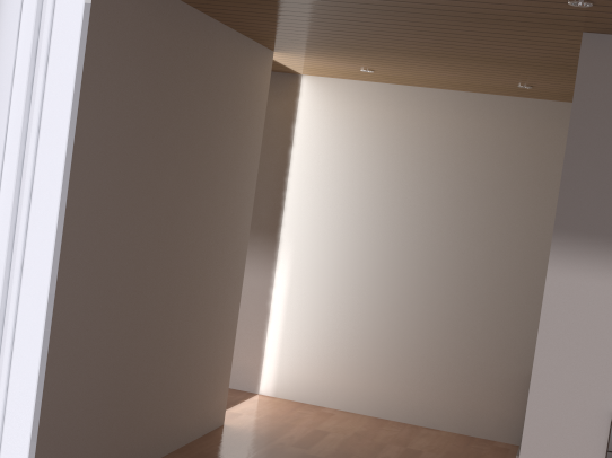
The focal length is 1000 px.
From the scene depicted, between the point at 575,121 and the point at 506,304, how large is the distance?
3194 millimetres

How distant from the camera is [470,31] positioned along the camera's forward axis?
5.24m

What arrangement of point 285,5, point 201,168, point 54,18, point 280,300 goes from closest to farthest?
point 54,18 < point 285,5 < point 201,168 < point 280,300

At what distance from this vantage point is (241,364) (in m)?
8.47

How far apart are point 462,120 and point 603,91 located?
123 inches

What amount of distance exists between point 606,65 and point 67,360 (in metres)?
2.97

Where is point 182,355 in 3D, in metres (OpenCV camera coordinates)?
(-0.77, 0.80, 6.27)

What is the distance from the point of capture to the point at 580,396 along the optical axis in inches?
191

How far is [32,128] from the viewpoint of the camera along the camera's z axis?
5.98ft

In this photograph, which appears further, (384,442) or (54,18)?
(384,442)

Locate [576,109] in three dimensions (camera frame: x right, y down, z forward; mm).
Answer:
(1312, -578, 4871)

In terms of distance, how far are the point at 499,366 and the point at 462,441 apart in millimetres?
665

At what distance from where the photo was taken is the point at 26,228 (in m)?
1.83

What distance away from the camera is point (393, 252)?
26.6 ft

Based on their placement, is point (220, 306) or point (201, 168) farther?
point (220, 306)

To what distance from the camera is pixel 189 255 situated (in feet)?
20.2

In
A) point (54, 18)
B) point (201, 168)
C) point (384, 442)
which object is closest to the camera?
point (54, 18)

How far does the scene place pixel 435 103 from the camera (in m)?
8.01

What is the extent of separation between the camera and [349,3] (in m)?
4.95

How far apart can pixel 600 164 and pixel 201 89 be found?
94.0 inches

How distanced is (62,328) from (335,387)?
384cm

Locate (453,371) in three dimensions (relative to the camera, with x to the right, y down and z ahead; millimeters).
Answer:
(1174, 1138, 7967)

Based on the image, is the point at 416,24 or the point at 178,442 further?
the point at 178,442
